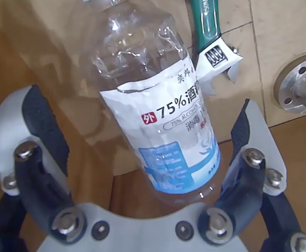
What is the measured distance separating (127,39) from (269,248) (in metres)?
0.101

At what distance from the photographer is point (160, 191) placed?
0.150 meters

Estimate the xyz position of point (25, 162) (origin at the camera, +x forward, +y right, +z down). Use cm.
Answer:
(6.7, -4.3, 1.3)

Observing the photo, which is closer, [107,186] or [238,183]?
[238,183]

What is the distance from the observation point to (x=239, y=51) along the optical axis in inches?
6.01

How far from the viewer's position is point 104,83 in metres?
0.102

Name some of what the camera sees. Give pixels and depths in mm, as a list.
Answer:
- bottle (152, 103): 103 mm

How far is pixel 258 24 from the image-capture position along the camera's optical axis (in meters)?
0.139

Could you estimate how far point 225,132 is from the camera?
206 millimetres

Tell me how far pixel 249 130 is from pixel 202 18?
0.272 feet

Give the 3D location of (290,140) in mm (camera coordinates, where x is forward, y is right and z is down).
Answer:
(186, 126, 13)

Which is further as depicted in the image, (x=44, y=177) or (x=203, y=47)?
(x=203, y=47)

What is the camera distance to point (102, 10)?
0.302ft

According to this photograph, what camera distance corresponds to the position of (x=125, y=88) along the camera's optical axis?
99mm

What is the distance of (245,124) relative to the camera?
103 mm

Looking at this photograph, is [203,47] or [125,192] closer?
[203,47]

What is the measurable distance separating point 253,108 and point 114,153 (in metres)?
0.150
